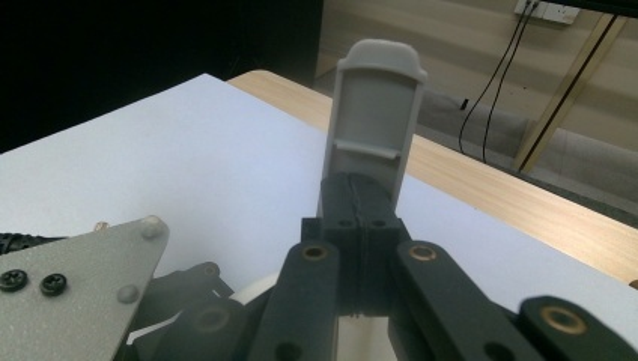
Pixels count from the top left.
Point (370, 294) lies at roughly 0.081 m from the camera.
In the comparison between point (30, 26) and point (601, 97), the closer to the camera is point (30, 26).
Of the two, point (537, 86) and point (256, 154), the one nearest the camera is point (256, 154).
Between point (110, 87) and point (370, 294), the distance is 0.834 m.
Point (611, 100) lies at roughly 1.081 m from the camera.
A string stretched from point (611, 100) to point (256, 154) would measure 1.299 m.
